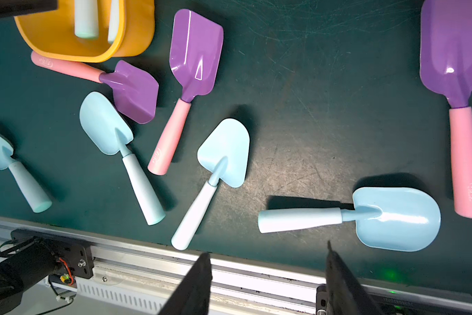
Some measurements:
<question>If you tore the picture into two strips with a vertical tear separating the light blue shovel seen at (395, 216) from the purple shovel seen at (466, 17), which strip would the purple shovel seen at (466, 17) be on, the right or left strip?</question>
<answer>Right</answer>
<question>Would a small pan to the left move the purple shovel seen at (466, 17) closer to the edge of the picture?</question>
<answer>Yes</answer>
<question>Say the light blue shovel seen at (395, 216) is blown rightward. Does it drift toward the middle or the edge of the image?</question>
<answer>The edge</answer>
